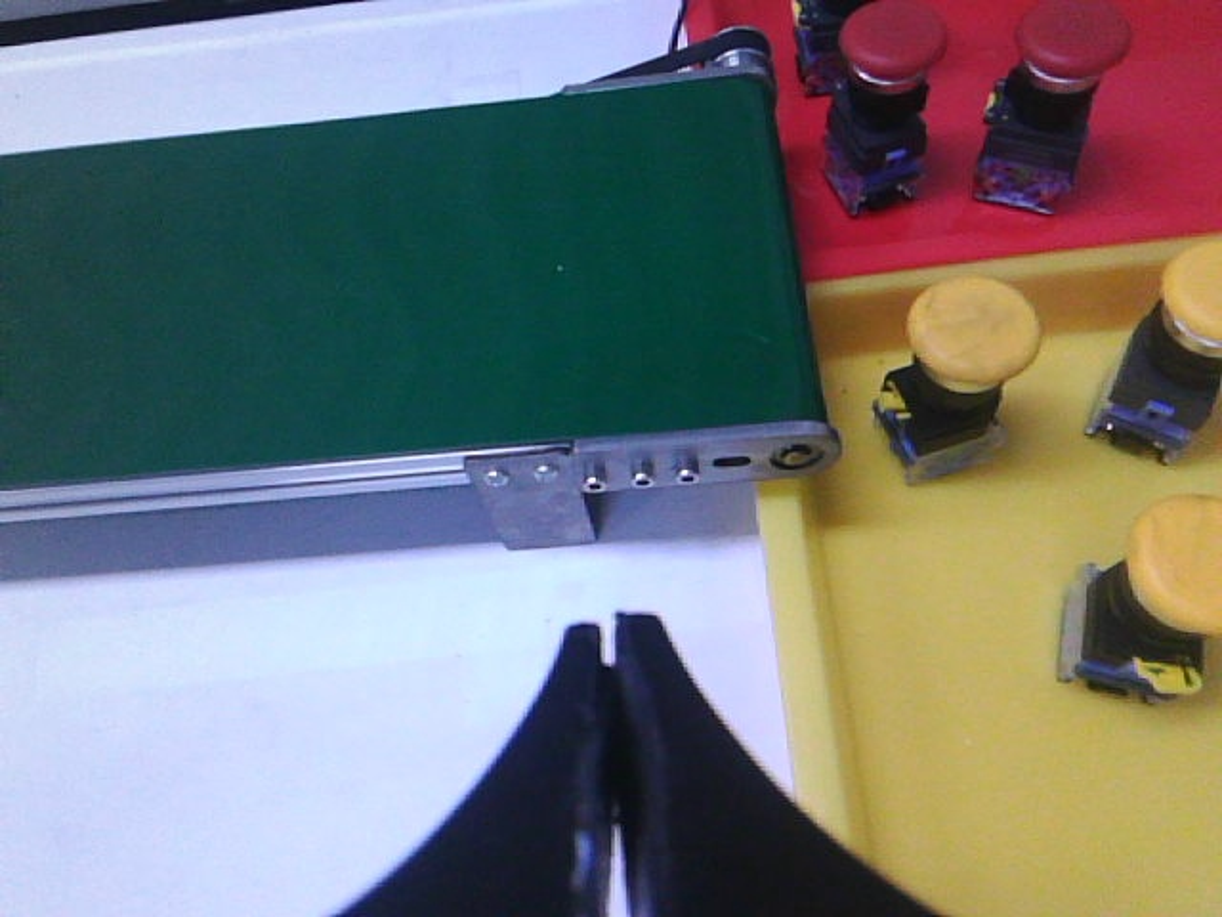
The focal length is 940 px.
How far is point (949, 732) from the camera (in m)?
0.297
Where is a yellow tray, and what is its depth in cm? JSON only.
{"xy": [1003, 788], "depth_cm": 28.7}
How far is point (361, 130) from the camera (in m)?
0.357
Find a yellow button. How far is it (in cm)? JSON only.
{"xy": [974, 329], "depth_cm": 27.9}
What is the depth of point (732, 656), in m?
0.319
